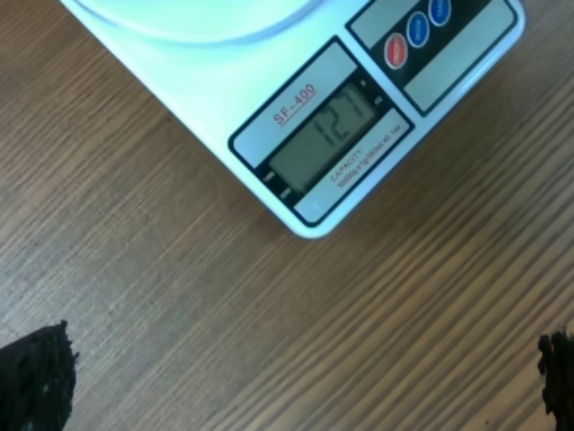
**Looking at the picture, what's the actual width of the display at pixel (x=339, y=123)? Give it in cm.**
I'd put it at 2.1 cm.

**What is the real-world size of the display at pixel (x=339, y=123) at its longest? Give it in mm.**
Estimated 50 mm.

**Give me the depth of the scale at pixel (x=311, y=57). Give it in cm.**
That's 22.1 cm.

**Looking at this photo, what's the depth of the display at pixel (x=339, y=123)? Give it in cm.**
Approximately 22.7 cm.

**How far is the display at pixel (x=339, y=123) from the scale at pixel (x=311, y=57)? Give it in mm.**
Around 31 mm, point to point.

